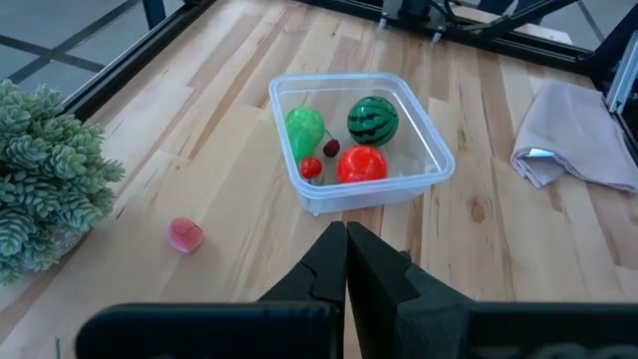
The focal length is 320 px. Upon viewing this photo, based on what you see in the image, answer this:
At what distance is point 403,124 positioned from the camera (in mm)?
406

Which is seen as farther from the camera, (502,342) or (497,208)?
(497,208)

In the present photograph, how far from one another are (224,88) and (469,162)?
34.5 cm

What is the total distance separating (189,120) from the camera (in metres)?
0.401

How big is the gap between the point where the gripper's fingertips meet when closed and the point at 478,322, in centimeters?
7.5

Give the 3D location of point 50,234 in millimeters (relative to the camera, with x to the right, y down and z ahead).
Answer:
(-194, 37, 229)

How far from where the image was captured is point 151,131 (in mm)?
380

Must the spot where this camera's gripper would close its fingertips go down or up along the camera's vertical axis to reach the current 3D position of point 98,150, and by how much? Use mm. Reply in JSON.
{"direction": "up", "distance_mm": 44}

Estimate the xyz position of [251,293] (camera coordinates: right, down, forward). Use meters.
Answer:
(-0.062, 0.099, 0.287)

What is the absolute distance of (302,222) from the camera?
33.6 centimetres

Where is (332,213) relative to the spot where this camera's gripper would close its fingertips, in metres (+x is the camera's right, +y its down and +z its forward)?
(0.002, 0.014, 0.238)

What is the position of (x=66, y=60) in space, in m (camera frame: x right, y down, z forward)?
(-1.384, -0.665, 1.730)

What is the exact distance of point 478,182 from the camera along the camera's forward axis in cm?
40.5

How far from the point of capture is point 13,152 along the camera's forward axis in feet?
0.627

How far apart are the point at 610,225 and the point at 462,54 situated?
0.373 meters

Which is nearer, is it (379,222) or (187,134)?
(379,222)

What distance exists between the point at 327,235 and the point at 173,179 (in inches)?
11.80

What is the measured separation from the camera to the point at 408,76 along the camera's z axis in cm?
53.1

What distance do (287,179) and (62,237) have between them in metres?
0.207

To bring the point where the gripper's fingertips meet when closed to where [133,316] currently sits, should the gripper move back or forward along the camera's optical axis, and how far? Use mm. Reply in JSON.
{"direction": "back", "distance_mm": 75}

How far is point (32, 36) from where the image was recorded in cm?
180.9

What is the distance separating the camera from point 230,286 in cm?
28.8

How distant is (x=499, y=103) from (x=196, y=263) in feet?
1.664

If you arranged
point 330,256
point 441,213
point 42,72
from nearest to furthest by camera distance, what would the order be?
1. point 330,256
2. point 441,213
3. point 42,72

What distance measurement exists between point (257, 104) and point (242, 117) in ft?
0.106

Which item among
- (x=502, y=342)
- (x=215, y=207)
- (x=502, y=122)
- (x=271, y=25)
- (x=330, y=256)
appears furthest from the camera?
(x=271, y=25)
